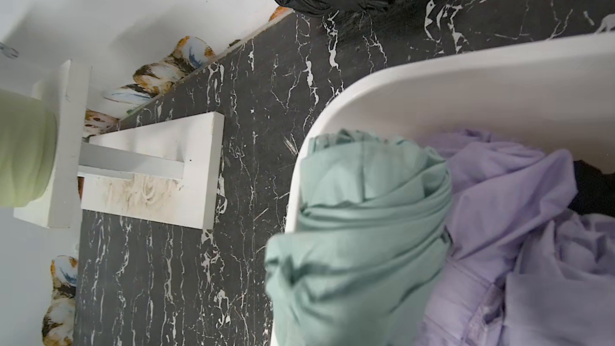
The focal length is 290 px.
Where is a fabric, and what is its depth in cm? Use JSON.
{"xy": [351, 271], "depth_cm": 8.1}
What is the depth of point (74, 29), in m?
0.406
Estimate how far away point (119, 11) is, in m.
0.381
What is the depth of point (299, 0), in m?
0.289
